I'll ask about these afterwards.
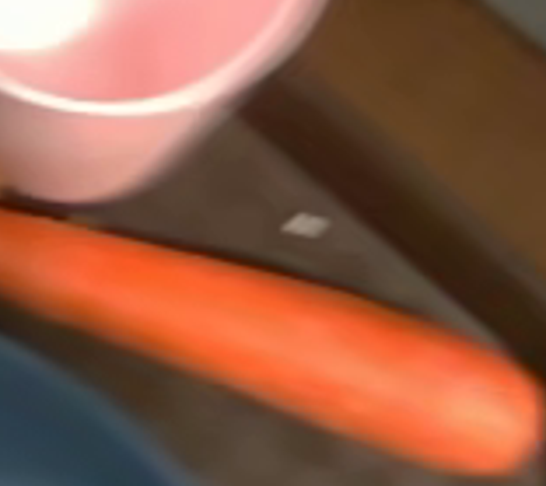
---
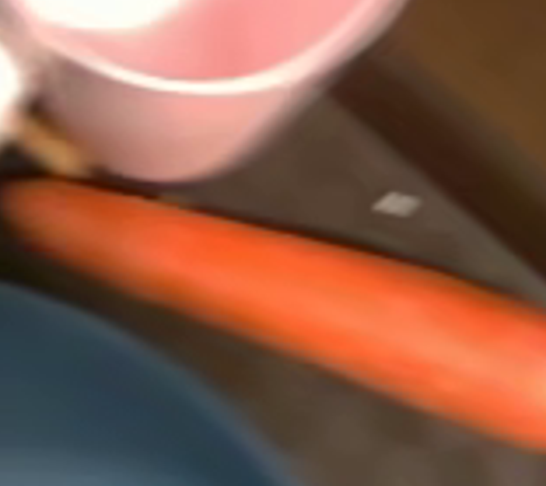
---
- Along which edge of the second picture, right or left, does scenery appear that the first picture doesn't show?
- left
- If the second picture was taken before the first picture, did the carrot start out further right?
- yes
